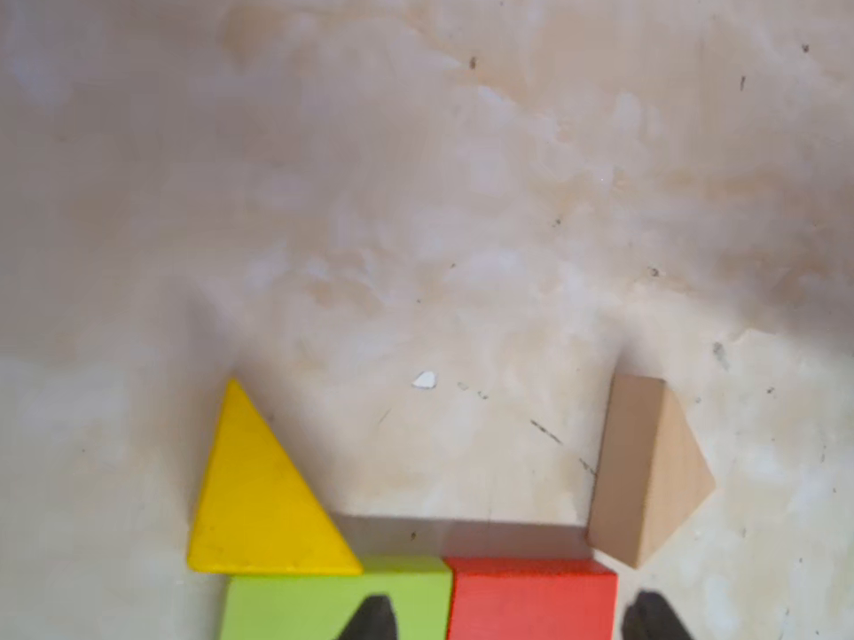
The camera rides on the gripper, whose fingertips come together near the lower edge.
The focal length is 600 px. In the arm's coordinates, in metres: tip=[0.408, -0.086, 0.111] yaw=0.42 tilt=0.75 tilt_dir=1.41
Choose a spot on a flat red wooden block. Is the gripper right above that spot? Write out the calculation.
Flat red wooden block: pixel (528, 621)
Going straight down, the gripper lands at: (364, 513)
Offset right in the image ≈ 0.048 m
Offset up in the image ≈ -0.032 m
Image right, in the arm's axes = (cos(yaw), sin(yaw)) = (cos(0.42), sin(0.42)) = (0.913, 0.408)
Image up, in the arm's axes = (-sin(yaw), cos(yaw)) = (-0.408, 0.913)
Move = offset right * image right + offset up * image up = 0.048 * (0.913, 0.408) + (-0.032) * (-0.408, 0.913) = (0.057, -0.010) m
Target = tip + move = (0.408, -0.086) + (0.057, -0.010) = (0.465, -0.096) m
Length of the move = sqrt(0.057^2 + (-0.010)^2) = 0.058 m
Lined up (within 0.02 m)? 0.058 >= 0.02, so no
